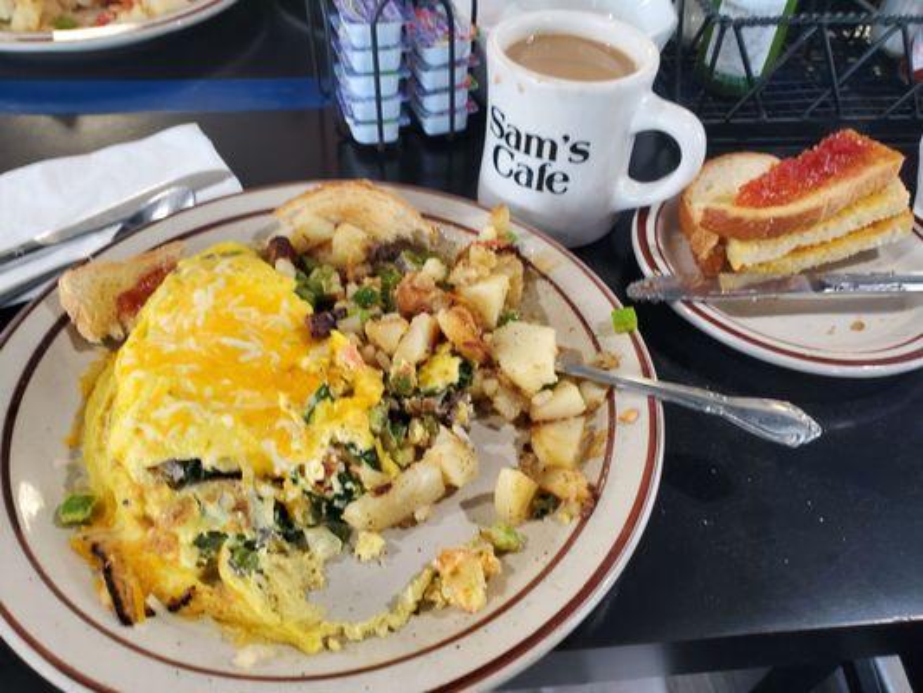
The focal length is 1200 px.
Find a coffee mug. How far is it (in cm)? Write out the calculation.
Position in the image: (577, 130)
Edges: (535, 12), (610, 227)
Size in pixels = sqrt((610 - 535)**2 + (227 - 12)**2) = 228 px
True size ~ 10.9 cm
Distance = focal length * true size / size in pixels = 1200 * 10.9 / 228 = 57.4 cm
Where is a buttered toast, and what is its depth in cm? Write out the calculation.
Position in the image: (821, 203)
Edges: (681, 227), (904, 187)
Size in pixels = sqrt((904 - 681)**2 + (227 - 187)**2) = 227 px
True size ~ 11.4 cm
Distance = focal length * true size / size in pixels = 1200 * 11.4 / 227 = 60.3 cm
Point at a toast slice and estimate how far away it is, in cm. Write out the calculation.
Position in the image: (804, 189)
Edges: (703, 227), (896, 151)
Size in pixels = sqrt((896 - 703)**2 + (227 - 151)**2) = 207 px
True size ~ 10.3 cm
Distance = focal length * true size / size in pixels = 1200 * 10.3 / 207 = 59.7 cm
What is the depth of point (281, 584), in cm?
46.7
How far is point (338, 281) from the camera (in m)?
0.559
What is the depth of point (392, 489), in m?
0.488
